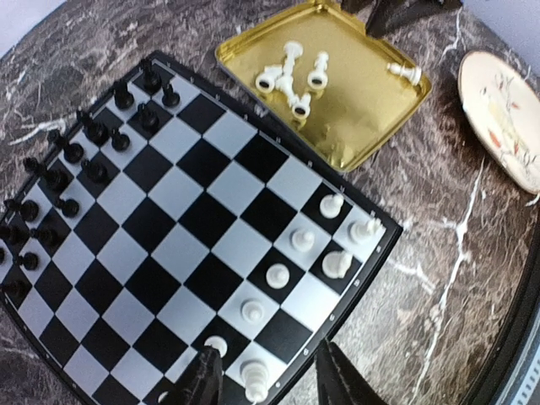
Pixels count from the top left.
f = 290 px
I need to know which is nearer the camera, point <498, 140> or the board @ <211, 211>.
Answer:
board @ <211, 211>
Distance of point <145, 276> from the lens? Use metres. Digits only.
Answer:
0.193
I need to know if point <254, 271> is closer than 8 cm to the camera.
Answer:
Nope.
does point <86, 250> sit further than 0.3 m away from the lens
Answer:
Nope.
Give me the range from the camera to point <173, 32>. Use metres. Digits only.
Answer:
0.272
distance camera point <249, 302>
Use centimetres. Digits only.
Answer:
19.0
